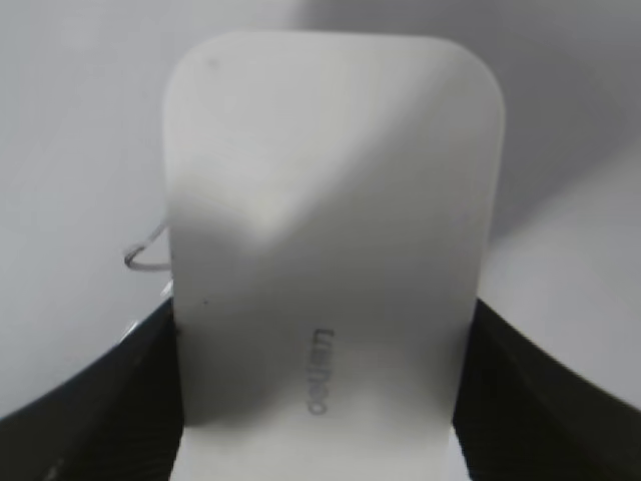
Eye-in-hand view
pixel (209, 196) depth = 9.2 centimeters.
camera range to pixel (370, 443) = 10.6 centimeters.
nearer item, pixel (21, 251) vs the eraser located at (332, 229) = The eraser located at (332, 229).
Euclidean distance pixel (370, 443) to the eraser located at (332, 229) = 4.9 centimeters.
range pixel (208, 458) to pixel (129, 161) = 11.1 centimeters.
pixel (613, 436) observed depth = 6.4 centimeters.
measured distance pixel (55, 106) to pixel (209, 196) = 11.8 centimeters.
